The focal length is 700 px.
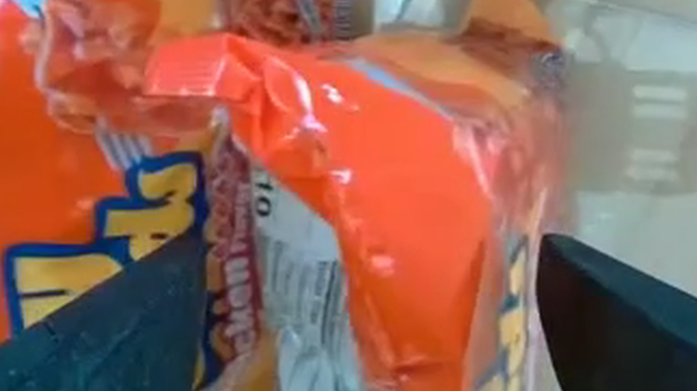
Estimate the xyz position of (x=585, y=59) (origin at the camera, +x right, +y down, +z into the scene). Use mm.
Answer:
(60, -35, 179)

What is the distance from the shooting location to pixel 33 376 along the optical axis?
62 millimetres

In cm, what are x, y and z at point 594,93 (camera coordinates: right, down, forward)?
(6.2, -2.6, 18.1)

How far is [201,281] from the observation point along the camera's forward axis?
3.94 inches

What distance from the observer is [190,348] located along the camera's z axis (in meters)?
0.095

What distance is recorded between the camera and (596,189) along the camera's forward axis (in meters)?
0.186

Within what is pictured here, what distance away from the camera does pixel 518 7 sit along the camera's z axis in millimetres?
179

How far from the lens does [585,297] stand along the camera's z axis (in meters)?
0.093

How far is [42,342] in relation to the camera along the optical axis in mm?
69

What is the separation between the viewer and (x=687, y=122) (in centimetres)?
17.8

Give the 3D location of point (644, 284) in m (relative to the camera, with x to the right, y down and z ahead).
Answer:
(0.037, 0.011, 0.092)

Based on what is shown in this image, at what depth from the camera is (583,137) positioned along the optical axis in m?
0.184
